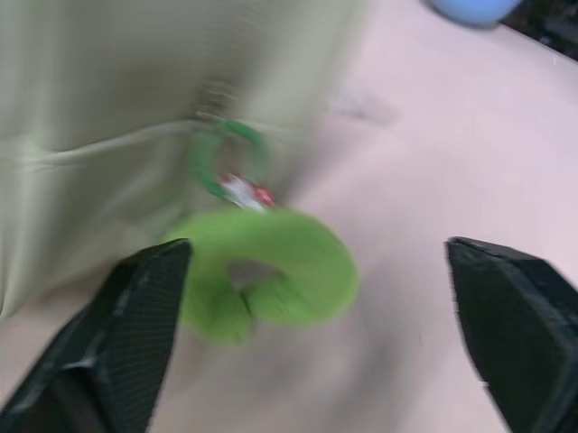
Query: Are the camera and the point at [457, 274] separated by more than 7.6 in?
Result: No.
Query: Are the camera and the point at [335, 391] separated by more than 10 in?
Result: No.
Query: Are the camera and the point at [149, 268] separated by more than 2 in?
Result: Yes.
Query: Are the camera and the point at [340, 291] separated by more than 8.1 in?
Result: No.
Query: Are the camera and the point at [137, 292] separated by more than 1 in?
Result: Yes.
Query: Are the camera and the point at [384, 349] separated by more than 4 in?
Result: Yes.
